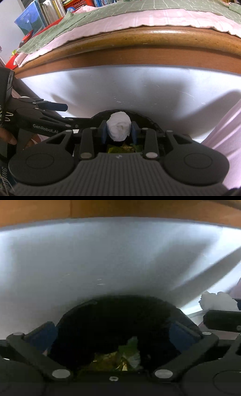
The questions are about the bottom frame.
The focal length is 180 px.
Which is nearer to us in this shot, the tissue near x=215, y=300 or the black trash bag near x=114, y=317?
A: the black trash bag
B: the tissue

B

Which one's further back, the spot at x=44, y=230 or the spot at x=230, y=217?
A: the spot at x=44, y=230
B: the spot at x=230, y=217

B

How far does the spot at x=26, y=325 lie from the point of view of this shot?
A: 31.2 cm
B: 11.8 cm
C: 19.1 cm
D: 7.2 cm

A

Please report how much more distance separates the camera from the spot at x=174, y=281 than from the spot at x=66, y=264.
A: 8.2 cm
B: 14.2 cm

B

